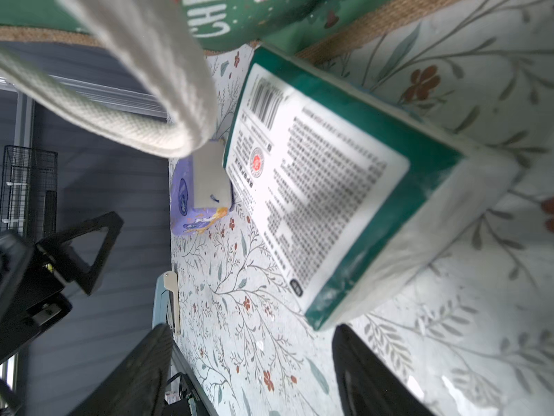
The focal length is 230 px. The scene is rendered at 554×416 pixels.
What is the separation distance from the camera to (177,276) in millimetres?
597

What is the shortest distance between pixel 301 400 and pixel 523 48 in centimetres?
24.0

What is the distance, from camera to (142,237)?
70.7cm

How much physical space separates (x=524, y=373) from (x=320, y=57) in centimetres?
18.6

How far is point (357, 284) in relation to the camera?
9.1cm

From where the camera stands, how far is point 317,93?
0.103 metres

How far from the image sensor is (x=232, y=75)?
0.304 m

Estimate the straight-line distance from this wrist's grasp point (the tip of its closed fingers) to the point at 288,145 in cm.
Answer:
8.2

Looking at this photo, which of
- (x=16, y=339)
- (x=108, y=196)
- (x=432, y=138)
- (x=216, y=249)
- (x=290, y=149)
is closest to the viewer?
(x=432, y=138)

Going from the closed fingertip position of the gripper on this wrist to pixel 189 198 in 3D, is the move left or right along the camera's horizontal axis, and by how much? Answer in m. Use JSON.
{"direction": "left", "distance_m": 0.097}

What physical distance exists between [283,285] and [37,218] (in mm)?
725

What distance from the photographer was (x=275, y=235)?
130 millimetres

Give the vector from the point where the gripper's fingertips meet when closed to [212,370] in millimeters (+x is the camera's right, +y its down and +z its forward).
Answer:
(-98, 199, 281)

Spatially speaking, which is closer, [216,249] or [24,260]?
[24,260]

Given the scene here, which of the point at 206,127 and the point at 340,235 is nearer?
the point at 206,127

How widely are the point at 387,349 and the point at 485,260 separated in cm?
6.8

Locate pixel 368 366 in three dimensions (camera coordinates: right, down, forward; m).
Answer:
(0.027, 0.044, 0.073)

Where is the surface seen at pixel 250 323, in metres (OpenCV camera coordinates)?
(-0.032, 0.124, 0.270)

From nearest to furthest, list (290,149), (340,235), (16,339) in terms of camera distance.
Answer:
(340,235), (290,149), (16,339)

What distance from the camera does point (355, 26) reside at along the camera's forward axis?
0.147m

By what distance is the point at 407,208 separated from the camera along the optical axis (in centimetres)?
7.5

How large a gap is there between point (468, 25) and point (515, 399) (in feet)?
0.466

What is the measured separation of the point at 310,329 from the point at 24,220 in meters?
0.762

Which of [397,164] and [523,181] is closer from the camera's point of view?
[397,164]

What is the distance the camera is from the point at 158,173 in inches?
29.94

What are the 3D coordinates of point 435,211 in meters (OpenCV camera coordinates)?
(0.050, 0.001, 0.080)

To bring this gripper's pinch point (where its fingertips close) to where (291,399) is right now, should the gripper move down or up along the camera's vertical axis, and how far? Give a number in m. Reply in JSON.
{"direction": "down", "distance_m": 0.109}
